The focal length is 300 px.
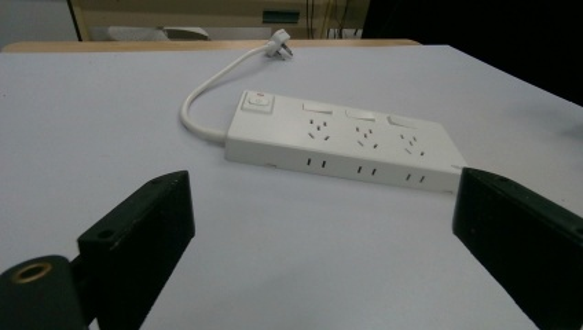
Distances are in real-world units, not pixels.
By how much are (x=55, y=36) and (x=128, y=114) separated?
1.189 m

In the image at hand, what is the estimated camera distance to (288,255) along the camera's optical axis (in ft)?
0.634

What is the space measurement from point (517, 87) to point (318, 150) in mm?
496

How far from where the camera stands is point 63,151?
23.2cm

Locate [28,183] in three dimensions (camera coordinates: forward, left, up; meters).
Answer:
(0.204, 0.182, -0.013)

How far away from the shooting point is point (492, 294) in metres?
0.193

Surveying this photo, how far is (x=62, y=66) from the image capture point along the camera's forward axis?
0.333 metres

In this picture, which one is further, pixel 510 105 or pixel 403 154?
pixel 510 105

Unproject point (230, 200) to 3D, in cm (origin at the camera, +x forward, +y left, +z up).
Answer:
(22.1, 4.6, -2.6)

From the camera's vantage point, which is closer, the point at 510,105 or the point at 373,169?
the point at 373,169

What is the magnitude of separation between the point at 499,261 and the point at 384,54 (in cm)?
53.9

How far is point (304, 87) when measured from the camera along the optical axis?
1.278 feet

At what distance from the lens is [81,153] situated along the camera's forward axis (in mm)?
234

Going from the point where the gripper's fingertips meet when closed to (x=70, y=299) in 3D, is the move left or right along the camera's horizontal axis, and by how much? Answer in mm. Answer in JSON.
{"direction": "left", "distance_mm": 47}

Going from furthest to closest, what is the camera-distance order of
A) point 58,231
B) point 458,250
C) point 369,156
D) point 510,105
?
point 510,105 → point 369,156 → point 458,250 → point 58,231

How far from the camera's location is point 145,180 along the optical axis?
0.223 metres

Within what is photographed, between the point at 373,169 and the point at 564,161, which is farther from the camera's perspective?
the point at 564,161

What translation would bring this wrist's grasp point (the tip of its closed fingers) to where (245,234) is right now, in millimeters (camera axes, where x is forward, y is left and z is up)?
(86, 41, -39)

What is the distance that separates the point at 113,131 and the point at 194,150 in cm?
7.5

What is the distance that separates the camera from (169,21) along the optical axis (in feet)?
4.364

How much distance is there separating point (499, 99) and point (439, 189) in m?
0.315

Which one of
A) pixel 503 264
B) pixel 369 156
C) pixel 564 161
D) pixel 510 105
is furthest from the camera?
pixel 510 105

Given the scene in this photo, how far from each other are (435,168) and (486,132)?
17.9cm

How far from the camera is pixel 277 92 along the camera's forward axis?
0.366m

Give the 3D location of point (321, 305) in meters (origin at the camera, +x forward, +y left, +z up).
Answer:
(0.170, -0.017, -0.080)

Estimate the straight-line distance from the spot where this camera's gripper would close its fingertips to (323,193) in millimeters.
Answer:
131

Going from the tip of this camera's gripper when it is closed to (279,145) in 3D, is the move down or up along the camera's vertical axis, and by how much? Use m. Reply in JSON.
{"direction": "up", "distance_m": 0.024}
